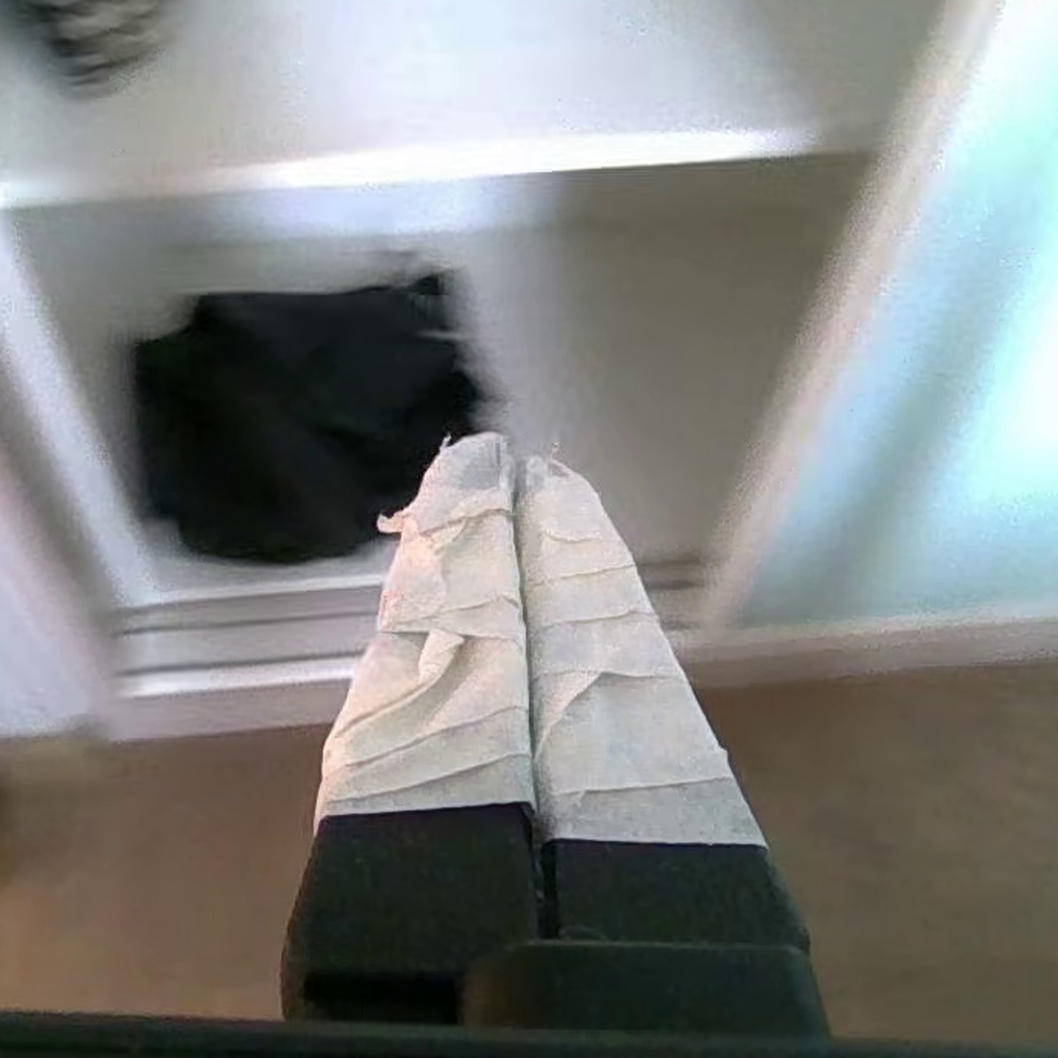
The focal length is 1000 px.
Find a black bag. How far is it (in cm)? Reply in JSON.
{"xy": [305, 394], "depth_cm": 88.6}
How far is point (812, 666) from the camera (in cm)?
95.7
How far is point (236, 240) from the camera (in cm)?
105.9
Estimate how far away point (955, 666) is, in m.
0.98
